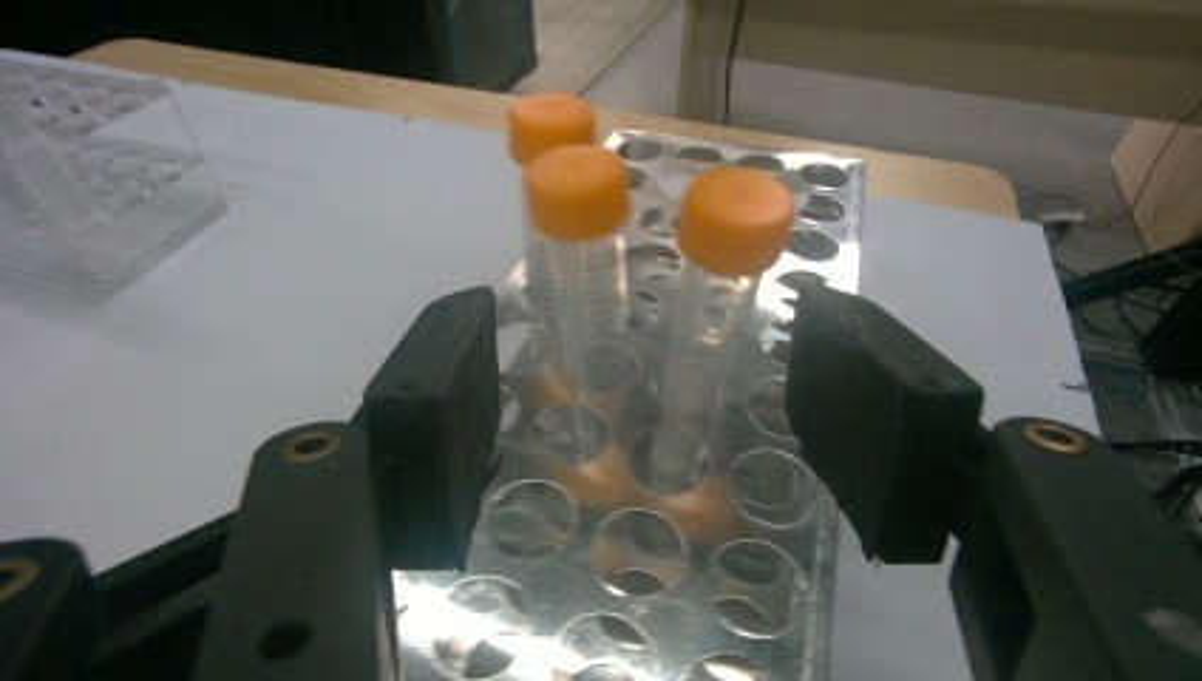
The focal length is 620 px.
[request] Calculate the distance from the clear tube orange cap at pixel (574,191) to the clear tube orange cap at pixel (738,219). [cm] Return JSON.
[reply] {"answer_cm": 3.2}
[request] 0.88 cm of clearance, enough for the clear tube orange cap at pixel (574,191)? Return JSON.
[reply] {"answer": false}
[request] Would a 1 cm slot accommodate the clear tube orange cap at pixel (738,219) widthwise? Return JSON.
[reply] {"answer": false}
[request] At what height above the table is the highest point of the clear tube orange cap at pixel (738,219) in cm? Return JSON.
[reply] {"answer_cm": 13.3}
